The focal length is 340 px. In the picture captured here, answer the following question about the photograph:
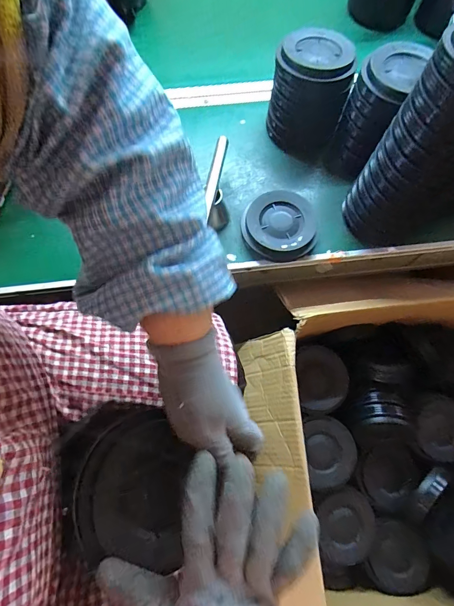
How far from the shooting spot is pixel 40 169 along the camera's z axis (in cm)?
18.9

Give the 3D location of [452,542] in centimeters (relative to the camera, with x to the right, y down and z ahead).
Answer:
(38.6, 41.1, 57.6)

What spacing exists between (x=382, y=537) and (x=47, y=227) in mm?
801

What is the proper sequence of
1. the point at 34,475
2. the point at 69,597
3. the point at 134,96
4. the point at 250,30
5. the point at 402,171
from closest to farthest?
the point at 134,96
the point at 34,475
the point at 69,597
the point at 402,171
the point at 250,30

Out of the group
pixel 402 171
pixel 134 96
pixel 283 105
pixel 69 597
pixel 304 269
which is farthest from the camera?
pixel 304 269

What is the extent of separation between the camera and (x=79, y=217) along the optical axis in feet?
0.648

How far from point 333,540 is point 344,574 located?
3.82 inches

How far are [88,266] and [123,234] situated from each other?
1.37 inches

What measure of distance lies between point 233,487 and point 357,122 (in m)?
0.559

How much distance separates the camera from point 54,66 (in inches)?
6.27

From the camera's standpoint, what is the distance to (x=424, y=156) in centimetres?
39.6

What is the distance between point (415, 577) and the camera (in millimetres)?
593

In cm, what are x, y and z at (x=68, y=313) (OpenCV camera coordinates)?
(-19.4, 1.3, 41.2)

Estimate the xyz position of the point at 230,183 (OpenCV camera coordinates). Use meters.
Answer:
(0.005, -0.204, 0.575)

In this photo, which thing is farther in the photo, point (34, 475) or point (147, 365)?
point (147, 365)

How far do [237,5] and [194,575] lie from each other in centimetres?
130.8

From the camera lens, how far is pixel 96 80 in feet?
0.569

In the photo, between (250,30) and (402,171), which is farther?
(250,30)

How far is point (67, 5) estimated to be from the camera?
159 mm

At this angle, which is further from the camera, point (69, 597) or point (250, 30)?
point (250, 30)

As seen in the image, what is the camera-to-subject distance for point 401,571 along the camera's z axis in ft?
1.973

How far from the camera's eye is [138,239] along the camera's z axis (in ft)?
0.698

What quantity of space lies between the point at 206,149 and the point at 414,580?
0.845 m
